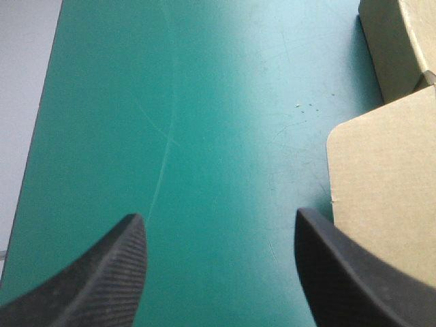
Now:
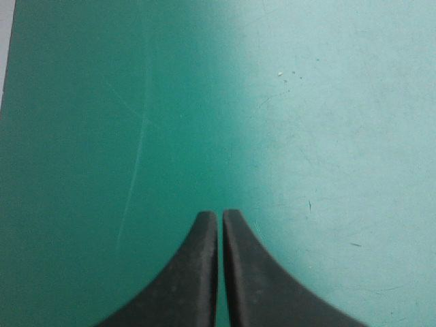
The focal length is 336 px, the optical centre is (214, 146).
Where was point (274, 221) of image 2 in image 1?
[287, 242]
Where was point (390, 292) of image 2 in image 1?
hidden
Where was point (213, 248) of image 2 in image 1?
on the gripper
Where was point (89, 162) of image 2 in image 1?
[115, 175]
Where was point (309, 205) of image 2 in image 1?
hidden
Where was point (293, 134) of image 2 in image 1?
[308, 161]
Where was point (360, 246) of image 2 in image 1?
hidden
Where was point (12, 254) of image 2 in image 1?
[35, 258]
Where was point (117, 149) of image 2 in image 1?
[142, 165]
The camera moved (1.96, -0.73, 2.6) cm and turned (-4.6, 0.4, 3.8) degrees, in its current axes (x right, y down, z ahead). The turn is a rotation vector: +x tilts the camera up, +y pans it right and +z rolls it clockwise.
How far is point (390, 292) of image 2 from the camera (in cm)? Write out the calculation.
Same point in image 1: hidden, so can't triangulate
Estimated depth ≈ 28.6 cm
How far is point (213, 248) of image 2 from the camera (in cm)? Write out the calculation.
Same point in image 1: it moves with the camera, so can't triangulate
Estimated depth ≈ 9.8 cm
